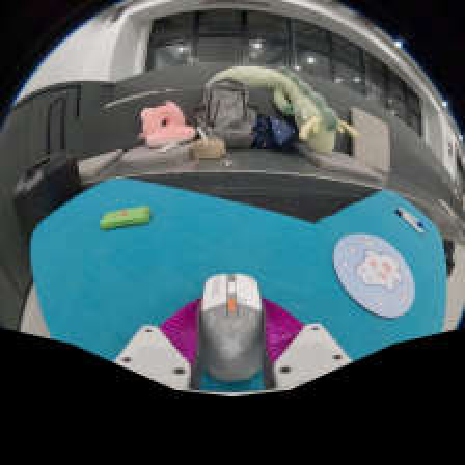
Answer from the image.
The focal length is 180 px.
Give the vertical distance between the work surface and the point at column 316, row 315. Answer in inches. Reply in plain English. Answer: Its height is 0.0 inches.
